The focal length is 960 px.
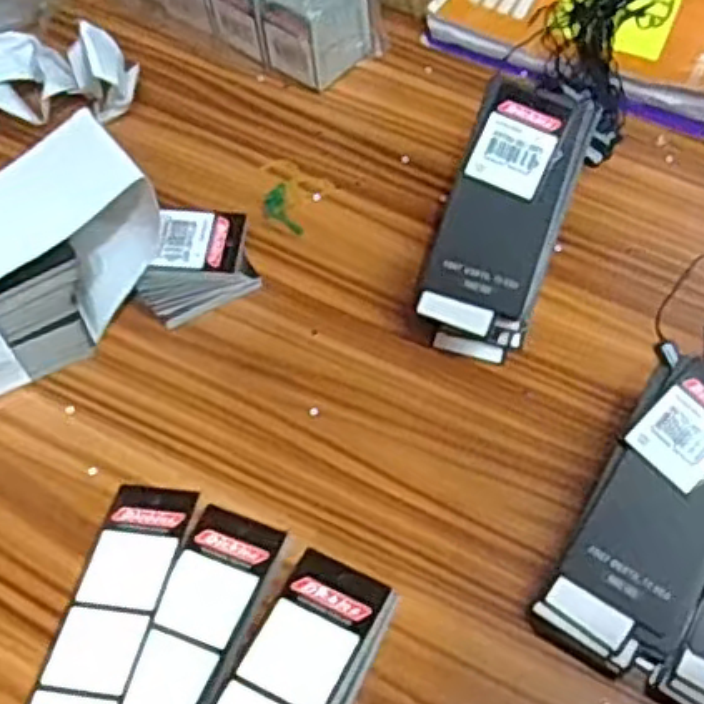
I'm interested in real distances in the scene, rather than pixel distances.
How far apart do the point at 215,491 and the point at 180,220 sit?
138 millimetres

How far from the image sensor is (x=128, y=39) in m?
0.59

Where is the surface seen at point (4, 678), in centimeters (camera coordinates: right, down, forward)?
(-13.2, 12.6, 39.6)

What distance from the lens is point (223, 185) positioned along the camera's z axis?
0.53 m

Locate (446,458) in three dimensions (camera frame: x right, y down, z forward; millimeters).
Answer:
(44, 48, 433)

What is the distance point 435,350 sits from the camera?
466mm

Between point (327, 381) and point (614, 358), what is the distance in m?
0.14

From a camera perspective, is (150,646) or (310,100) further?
(310,100)

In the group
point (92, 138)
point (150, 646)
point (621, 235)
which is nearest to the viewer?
point (150, 646)

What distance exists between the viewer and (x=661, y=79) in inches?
21.27

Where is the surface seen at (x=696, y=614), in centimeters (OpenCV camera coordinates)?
(13.7, 10.5, 36.9)

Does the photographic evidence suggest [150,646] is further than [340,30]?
No

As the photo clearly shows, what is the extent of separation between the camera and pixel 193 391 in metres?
0.46

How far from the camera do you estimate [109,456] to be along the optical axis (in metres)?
0.44

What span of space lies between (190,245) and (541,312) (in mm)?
175

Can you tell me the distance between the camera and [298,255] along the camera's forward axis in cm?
50.0

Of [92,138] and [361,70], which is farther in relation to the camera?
[361,70]

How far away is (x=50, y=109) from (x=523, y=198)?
0.27 meters

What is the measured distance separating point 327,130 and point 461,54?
0.330ft

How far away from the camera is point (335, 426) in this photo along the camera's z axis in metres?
0.45

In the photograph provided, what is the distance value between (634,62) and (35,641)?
0.44m

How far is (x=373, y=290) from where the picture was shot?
485 mm

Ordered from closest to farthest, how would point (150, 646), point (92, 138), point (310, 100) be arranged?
point (150, 646), point (92, 138), point (310, 100)
